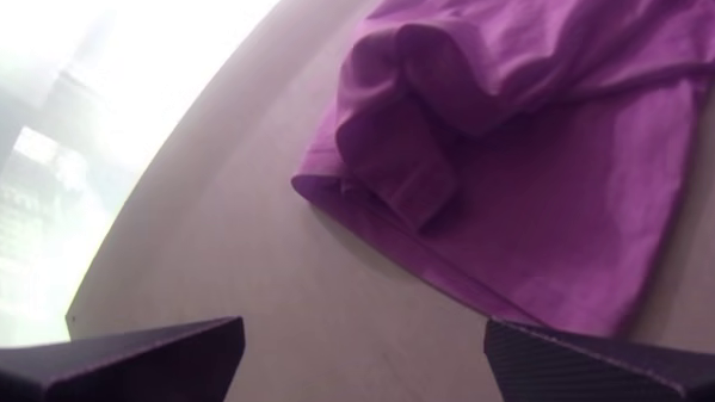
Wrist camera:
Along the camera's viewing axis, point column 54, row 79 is 0.395 meters out.
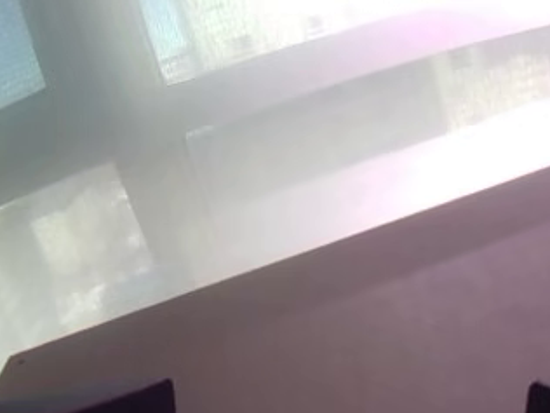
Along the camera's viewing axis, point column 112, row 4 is 0.620 meters out.
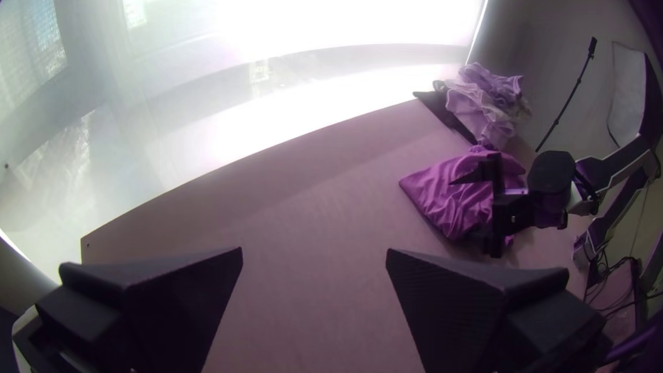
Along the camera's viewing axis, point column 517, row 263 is 0.361 meters out.
